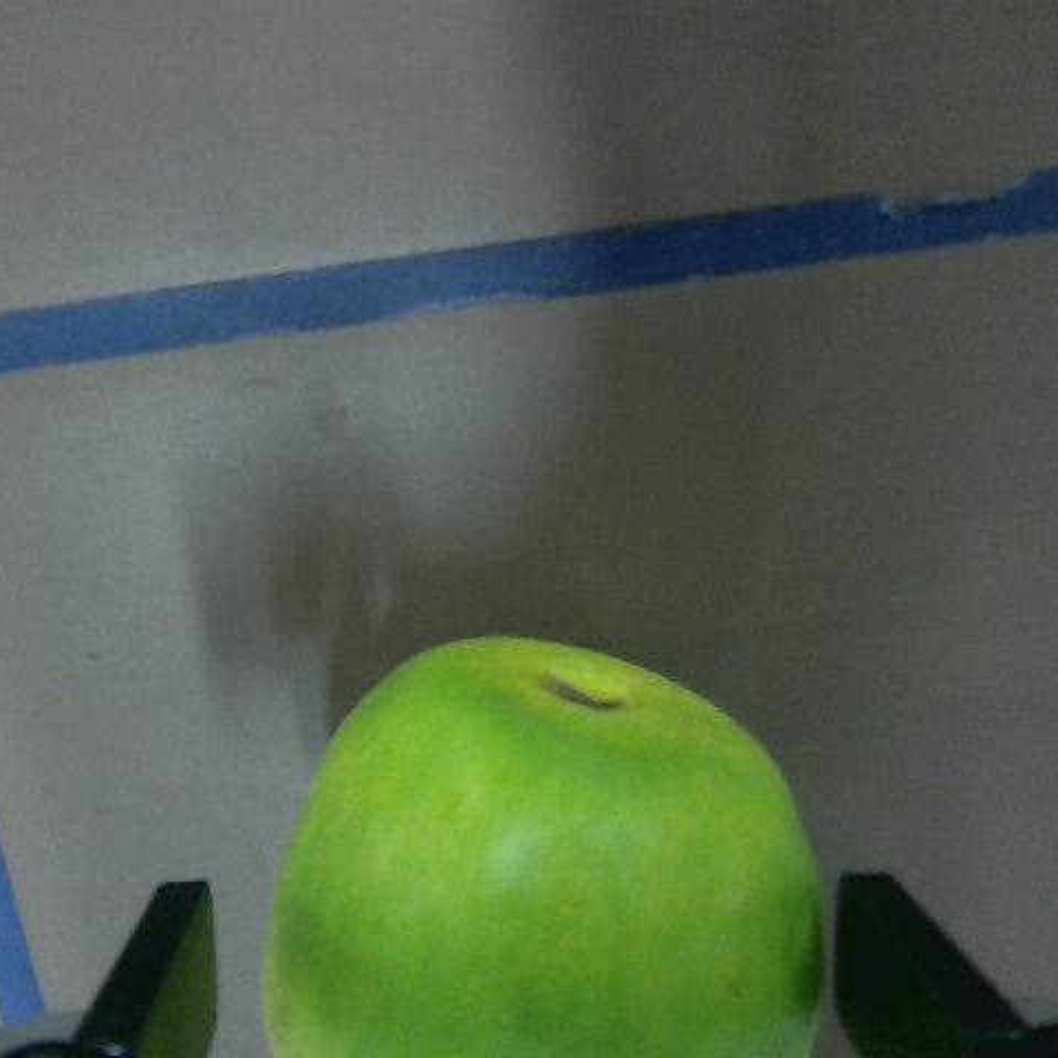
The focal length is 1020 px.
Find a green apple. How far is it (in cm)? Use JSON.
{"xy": [552, 860], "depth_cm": 13.3}
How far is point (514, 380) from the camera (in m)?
0.173
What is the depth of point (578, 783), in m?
0.137
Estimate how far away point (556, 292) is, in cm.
16.9
